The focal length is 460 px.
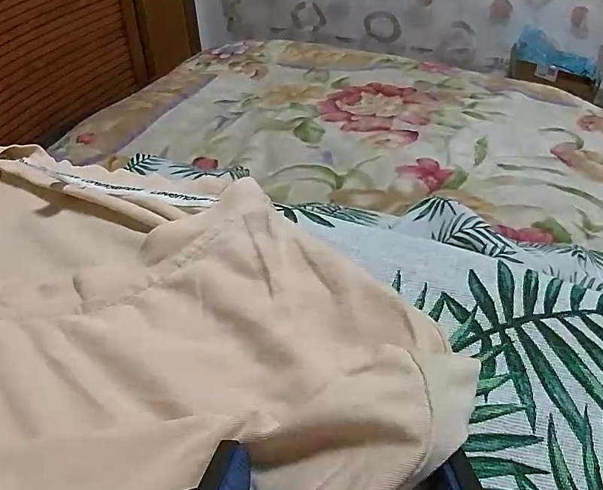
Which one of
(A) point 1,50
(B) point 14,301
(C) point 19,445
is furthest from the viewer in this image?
(A) point 1,50

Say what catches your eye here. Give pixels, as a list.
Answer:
- floral bedspread (381,140)

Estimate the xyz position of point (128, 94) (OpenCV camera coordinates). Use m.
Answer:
(-0.439, -0.398, 1.097)

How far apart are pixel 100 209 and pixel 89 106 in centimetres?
94.4

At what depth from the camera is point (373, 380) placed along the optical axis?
0.108 metres

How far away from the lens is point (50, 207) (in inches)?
8.43

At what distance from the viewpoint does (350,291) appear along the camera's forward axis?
0.447 ft

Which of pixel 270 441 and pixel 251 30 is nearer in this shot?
pixel 270 441

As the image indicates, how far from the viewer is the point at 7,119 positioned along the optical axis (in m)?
0.791

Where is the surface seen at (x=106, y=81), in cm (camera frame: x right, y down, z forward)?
(-46.9, -41.3, 101.9)

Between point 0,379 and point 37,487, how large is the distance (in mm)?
50

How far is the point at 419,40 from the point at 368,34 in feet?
0.677

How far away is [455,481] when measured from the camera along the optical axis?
3.33 inches

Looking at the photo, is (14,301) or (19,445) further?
(14,301)

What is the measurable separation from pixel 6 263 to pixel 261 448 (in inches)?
6.30

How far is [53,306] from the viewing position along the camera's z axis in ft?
0.521

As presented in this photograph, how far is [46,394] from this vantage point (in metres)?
0.127

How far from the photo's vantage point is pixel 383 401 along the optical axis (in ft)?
0.336
